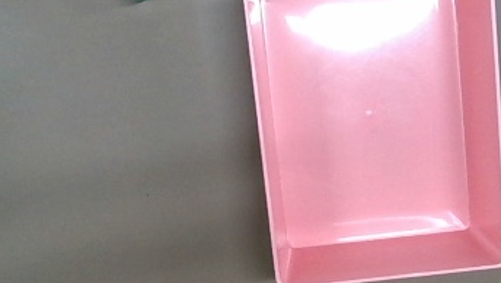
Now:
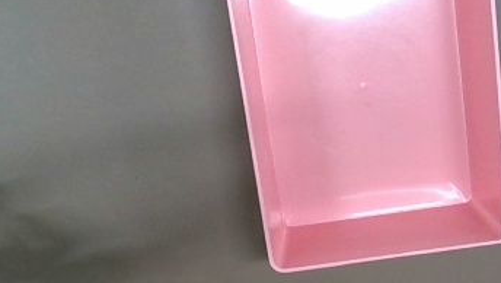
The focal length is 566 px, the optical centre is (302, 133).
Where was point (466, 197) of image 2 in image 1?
[465, 224]
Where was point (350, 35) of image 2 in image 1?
[358, 66]
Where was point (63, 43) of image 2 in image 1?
[84, 63]
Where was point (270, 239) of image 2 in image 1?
[277, 259]
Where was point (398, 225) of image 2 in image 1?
[399, 249]
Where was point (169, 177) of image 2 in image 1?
[179, 195]
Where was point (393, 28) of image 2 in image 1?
[400, 60]
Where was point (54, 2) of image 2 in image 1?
[78, 24]
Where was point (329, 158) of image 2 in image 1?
[335, 182]
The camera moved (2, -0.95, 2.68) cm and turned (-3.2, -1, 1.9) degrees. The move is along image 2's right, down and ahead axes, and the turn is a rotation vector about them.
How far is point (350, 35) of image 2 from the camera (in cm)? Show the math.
Same point in image 1: (358, 66)
Lens distortion: small
Without the rotation = (358, 66) rotated by (3.2, 1, -1.9) degrees = (366, 32)
Parallax in x = 366 - 350 = 16 px
Pixels from centre = 366 - 302 = 64 px
Depth = (focal length · move right - pixels from centre · move ahead) / parallax = (566 · 2 - 64 · 2.68) / 16 = (1132 - 171.52) / 16 = 960.48 / 16 = 60.0 cm
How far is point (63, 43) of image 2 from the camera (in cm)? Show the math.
Same point in image 1: (84, 63)
Lens distortion: small
Without the rotation = (84, 63) rotated by (3.2, 1, -1.9) degrees = (91, 38)
Parallax in x = 91 - 63 = 28 px
Pixels from centre = 91 - 302 = -211 px
Depth = (focal length · move right - pixels from centre · move ahead) / parallax = (566 · 2 - (-211) · 2.68) / 28 = (1132 - (-565.48)) / 28 = 1697.48 / 28 = 60.6 cm
